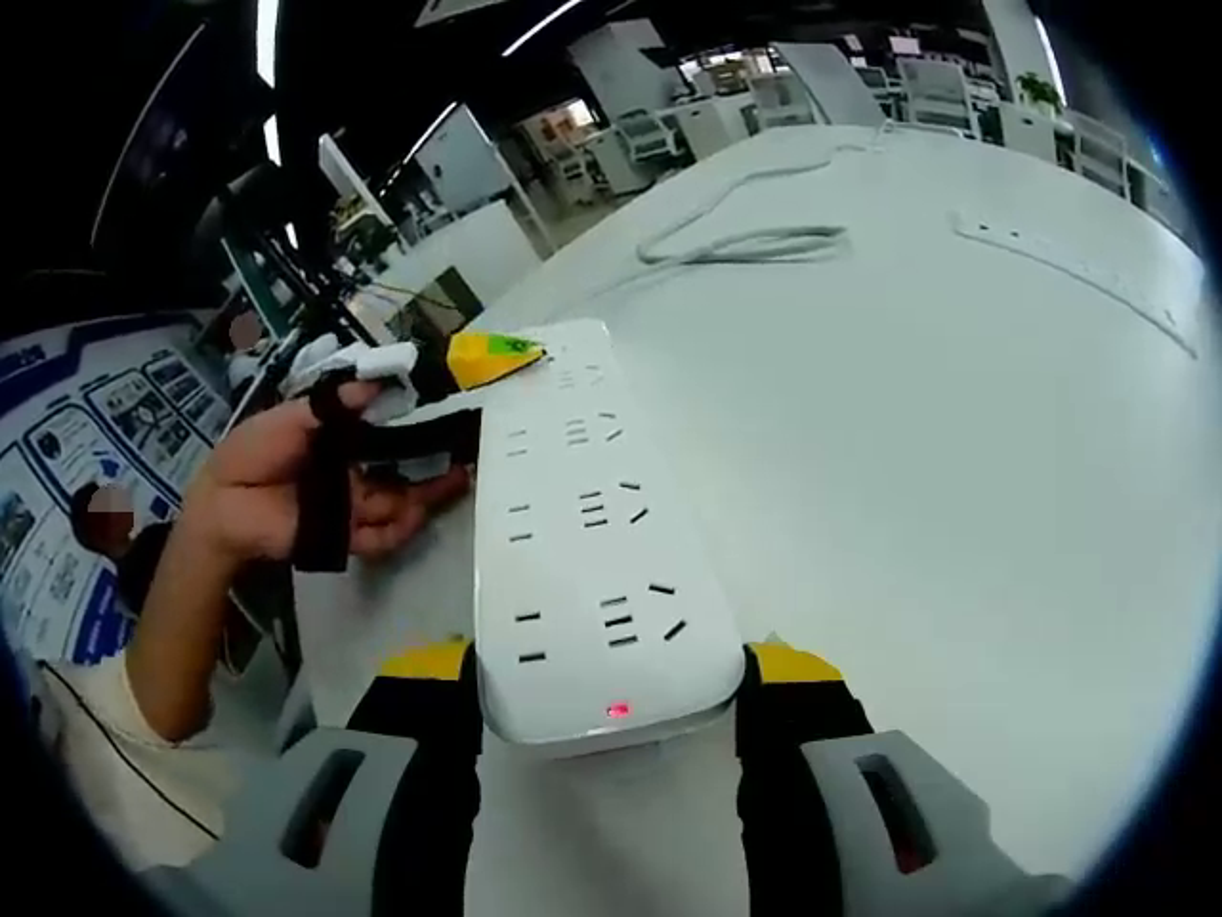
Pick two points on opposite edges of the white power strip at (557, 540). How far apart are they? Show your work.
True size ≈ 6.6 cm
Endpoints: (476, 556), (688, 516)
Apparent size = √((688 - 476)² + (556 - 516)²) = 216 px
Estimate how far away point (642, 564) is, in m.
0.11
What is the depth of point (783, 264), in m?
0.25
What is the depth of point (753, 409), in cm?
18.3
